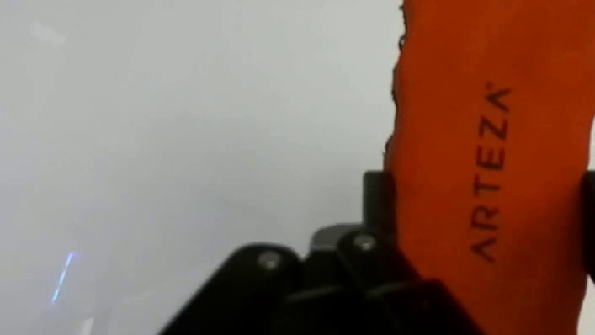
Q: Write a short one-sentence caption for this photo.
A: A black gripper holds a red-orange Arteza eraser-like block in front of a plain whitish surface.
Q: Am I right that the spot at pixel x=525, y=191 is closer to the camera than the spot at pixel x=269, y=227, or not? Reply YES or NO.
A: YES
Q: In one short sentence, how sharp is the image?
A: The image is somewhat soft, with the dark gripper parts at the bottom looking blurry.
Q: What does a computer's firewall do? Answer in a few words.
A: Blocks unwanted network traffic
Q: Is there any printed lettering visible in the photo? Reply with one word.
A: Yes
